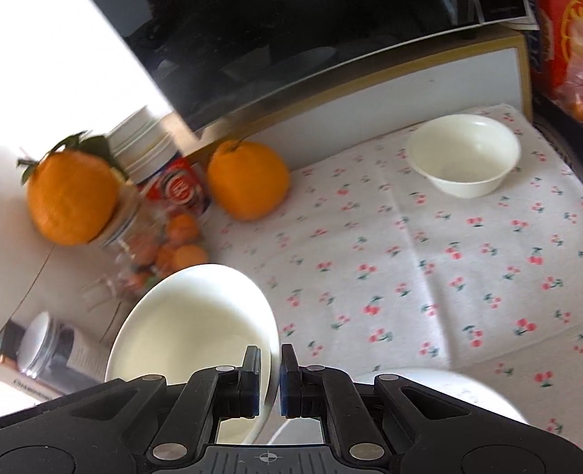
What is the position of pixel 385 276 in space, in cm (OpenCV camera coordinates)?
(8.2, 3.3, 28.3)

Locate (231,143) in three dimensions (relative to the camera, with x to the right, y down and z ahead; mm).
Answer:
(-68, -109, 374)

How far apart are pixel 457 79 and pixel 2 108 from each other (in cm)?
70.4

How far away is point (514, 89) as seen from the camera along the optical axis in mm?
375

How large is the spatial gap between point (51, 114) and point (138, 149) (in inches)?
8.29

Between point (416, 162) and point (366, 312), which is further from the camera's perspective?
point (416, 162)

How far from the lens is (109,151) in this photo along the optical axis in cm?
32.4

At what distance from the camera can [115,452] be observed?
0.154ft

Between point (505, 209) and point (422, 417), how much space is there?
0.279 m

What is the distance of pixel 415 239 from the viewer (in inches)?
11.55

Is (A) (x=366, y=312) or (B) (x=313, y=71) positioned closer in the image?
(A) (x=366, y=312)

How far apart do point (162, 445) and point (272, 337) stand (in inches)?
2.75

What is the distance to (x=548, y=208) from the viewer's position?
0.246m

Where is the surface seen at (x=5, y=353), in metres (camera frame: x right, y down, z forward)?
(-0.303, 0.114, 0.243)

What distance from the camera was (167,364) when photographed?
0.168 meters

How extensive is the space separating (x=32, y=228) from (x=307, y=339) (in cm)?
31.8

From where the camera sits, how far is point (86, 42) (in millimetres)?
326

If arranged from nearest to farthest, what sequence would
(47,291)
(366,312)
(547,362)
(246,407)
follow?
(246,407)
(547,362)
(366,312)
(47,291)

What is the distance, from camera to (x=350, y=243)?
0.325 m

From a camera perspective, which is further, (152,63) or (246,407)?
(152,63)

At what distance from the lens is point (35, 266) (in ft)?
0.948

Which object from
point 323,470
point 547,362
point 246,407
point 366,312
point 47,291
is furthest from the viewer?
point 47,291

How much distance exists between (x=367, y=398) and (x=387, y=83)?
0.402m
